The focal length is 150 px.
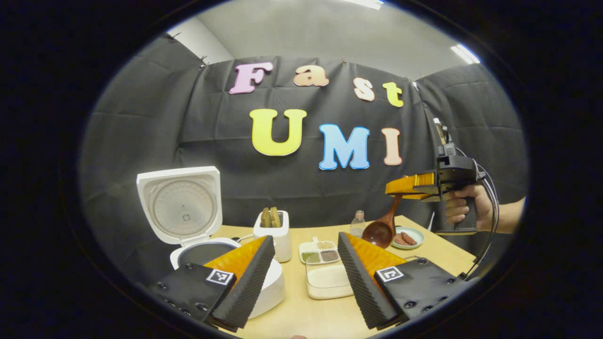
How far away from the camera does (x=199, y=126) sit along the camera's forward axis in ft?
2.600

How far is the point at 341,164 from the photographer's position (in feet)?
3.153

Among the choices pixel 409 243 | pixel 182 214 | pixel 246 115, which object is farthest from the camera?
pixel 246 115

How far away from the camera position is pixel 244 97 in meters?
0.843

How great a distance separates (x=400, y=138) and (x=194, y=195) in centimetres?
125.1

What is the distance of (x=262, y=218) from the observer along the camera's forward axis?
1.928 ft

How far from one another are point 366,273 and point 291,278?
1.716ft

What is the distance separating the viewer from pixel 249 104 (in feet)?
2.803

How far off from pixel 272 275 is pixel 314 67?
1318mm

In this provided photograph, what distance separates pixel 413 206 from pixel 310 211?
76.7 centimetres

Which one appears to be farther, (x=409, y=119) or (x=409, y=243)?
(x=409, y=119)

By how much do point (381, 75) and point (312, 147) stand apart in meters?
1.000

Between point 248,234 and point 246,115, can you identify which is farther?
point 246,115

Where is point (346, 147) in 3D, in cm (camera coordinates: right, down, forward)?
(29.8, -18.9, 95.4)

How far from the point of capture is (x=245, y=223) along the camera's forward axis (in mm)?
912

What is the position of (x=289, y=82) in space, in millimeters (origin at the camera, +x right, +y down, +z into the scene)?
(-92, -716, 873)

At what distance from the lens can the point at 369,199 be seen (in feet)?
3.231

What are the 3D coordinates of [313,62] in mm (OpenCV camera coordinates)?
(88, -968, 866)

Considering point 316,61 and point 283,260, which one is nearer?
point 283,260

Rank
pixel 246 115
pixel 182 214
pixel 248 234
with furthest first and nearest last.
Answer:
pixel 246 115 > pixel 248 234 > pixel 182 214

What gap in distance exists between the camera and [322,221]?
98.6cm

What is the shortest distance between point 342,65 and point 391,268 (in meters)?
1.359

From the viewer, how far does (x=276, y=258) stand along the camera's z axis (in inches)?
19.96
